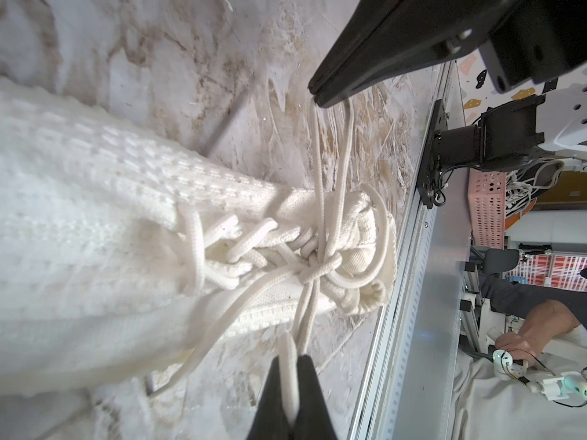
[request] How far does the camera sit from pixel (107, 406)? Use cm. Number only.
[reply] 10.0
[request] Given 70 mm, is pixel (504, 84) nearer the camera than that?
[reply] No.
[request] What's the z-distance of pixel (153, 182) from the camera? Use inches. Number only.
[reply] 3.0
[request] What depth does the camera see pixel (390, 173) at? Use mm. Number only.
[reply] 315
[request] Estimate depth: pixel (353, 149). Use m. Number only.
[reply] 0.246
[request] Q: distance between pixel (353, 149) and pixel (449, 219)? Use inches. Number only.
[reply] 17.8
